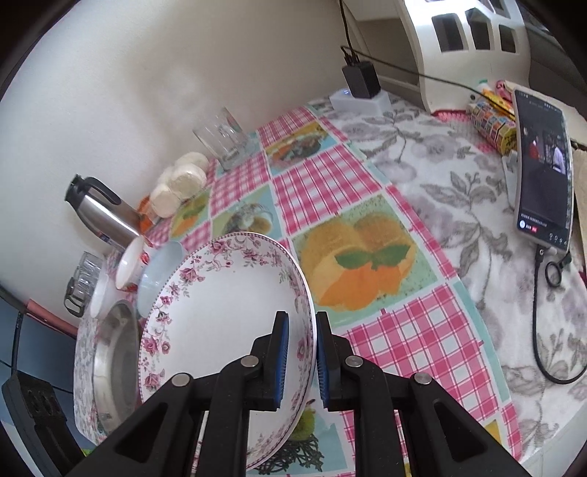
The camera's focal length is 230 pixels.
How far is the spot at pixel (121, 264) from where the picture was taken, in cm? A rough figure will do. 36 cm
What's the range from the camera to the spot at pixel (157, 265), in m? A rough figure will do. 0.30 m
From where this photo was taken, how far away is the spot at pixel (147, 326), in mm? 177 mm
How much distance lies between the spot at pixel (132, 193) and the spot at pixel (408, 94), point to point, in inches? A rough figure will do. 31 in
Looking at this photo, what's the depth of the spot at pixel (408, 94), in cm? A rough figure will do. 31 cm
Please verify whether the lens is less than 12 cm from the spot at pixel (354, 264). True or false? false
